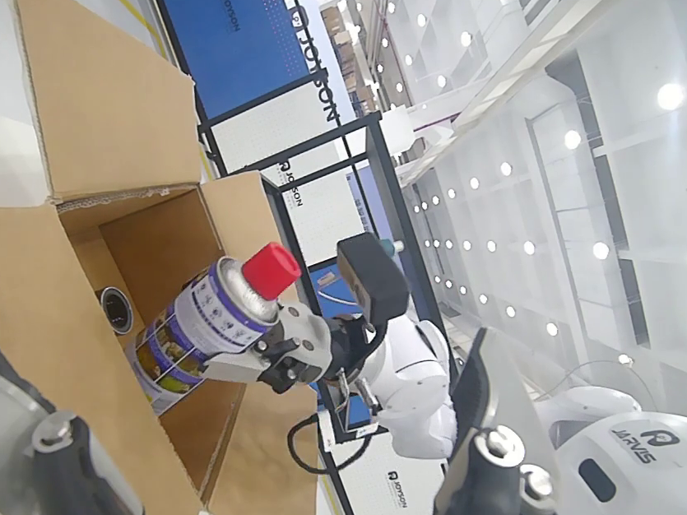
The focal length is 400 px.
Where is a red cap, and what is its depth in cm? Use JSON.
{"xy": [269, 272], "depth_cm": 26.8}
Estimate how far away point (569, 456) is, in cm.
49.0
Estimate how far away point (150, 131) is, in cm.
33.9
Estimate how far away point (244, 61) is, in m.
2.883
